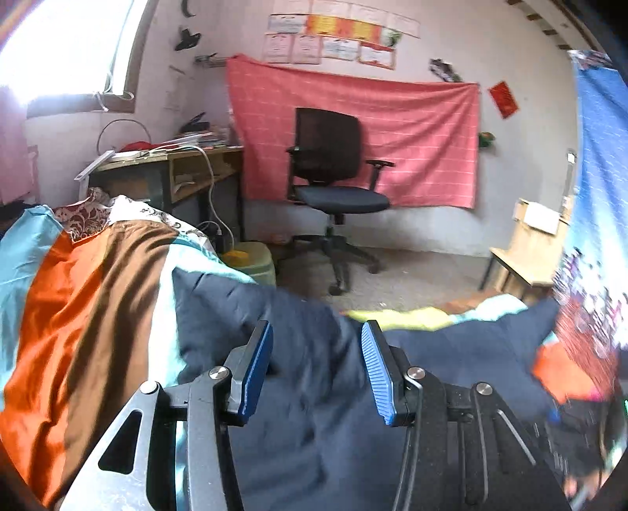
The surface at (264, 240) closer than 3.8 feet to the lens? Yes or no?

no

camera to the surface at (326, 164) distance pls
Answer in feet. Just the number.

4.5

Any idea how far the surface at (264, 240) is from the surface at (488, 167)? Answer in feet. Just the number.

6.6

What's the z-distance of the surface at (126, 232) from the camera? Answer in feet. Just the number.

1.0

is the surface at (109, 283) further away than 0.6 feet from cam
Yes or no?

yes

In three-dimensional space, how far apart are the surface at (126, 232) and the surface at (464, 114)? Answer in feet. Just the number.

7.1

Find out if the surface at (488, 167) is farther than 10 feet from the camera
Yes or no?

no

